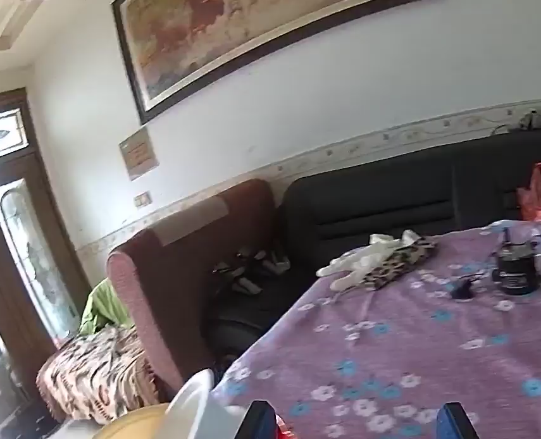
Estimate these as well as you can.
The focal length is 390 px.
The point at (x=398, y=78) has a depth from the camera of 5.6 feet.
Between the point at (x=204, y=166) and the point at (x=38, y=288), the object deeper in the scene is the point at (x=38, y=288).
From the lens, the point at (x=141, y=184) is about 8.7 feet away.
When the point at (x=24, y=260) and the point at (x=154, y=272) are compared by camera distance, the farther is the point at (x=24, y=260).
